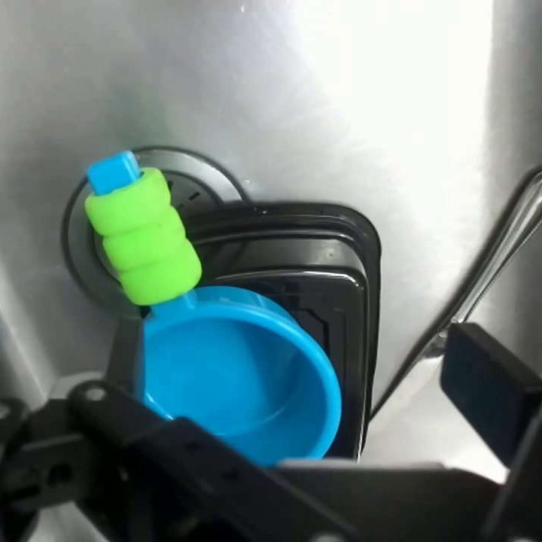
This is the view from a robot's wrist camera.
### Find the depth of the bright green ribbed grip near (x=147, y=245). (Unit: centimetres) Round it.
23 cm

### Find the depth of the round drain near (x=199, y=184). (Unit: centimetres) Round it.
32 cm

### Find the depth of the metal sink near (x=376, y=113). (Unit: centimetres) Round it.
30 cm

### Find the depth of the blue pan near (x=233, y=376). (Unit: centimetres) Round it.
30 cm

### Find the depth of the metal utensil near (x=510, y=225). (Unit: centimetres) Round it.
33 cm

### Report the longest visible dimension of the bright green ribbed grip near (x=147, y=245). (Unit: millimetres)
52 mm

